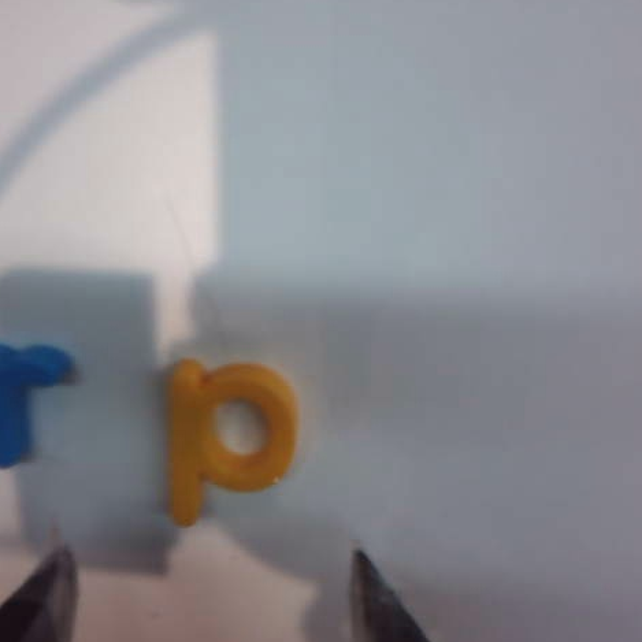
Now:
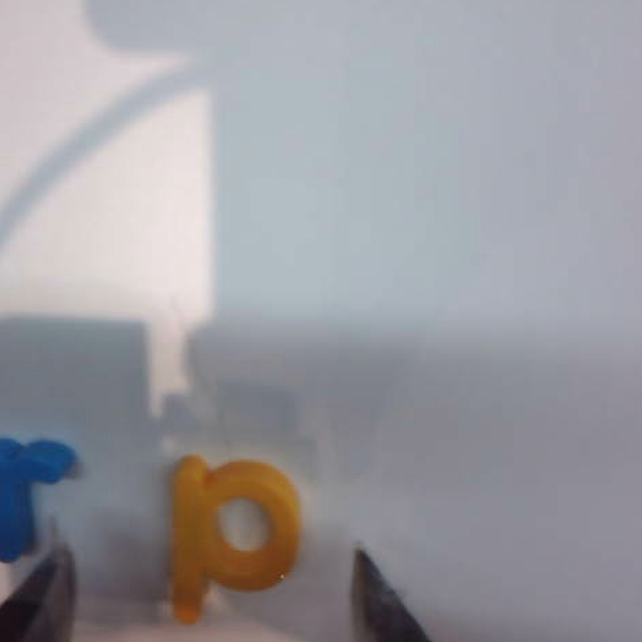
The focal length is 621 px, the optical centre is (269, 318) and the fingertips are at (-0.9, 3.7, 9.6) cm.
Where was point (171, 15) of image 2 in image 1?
out of view
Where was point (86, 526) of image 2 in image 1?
[84, 430]
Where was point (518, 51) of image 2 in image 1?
out of view
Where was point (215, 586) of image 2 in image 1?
[212, 488]
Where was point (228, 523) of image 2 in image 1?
[224, 425]
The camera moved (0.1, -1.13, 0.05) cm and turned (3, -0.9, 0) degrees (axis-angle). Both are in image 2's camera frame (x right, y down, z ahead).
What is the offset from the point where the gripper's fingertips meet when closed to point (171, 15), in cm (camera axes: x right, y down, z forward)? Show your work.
Same point in image 1: out of view, so can't triangulate
Depth ≈ 9.0 cm
Right of the camera = (x - centre x) · depth / focal length = (171 - 269) · 9.0 / 621 = -1.4 cm
Down from the camera = (y - centre y) · depth / focal length = (15 - 318) · 9.0 / 621 = -4.4 cm
From the fingertips = (right, down, depth) - fingertips = (-1.4, -4.4, 9.0) - (-0.9, 3.7, 9.6) = (-0.5, -8.1, -0.6) cm
Would closing now pinch that exact spot? no
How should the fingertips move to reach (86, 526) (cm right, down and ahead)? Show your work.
Same point in image 1: (84, 430)
Lens distortion: small
Without the rotation = (84, 430) rotated by (-3, 0.9, 0) degrees = (93, 463)
Disparity in y = 463 - 526 = -63 px
Pixels from centre = 463 - 318 = 145 px
Depth = (focal length · move down - pixels from centre · move ahead) / disparity = (621 · (-1.13) - 145 · 0.05) / (-63) = (-701.73 - 7.25) / (-63) = -708.98 / (-63) = 11.3 cm
Right of the camera = (x - centre x) · depth / focal length = (86 - 269) · 11.3 / 621 = -3.3 cm
Down from the camera = (y - centre y) · depth / focal length = (526 - 318) · 11.3 / 621 = 3.8 cm
From the fingertips = (right, down, depth) - fingertips = (-3.3, 3.8, 11.3) - (-0.9, 3.7, 9.6) = (-2.4, 0.1, 1.7) cm
Would closing now pinch that exact spot? maybe
